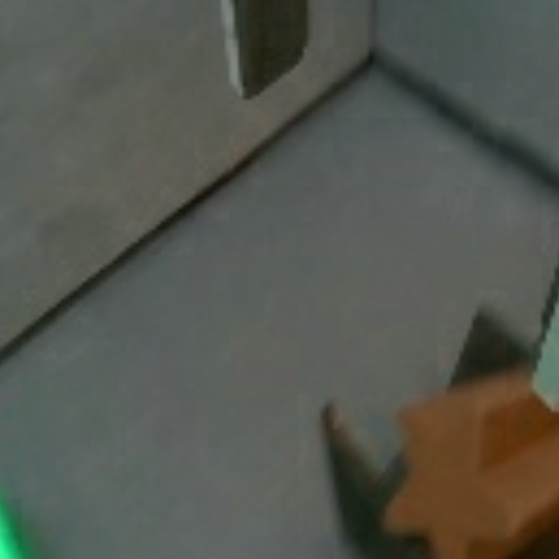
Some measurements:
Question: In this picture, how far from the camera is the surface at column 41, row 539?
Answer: 13.8 in

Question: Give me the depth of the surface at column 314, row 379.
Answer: 14.7 in

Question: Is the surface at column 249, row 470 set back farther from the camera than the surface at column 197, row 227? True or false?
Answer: False

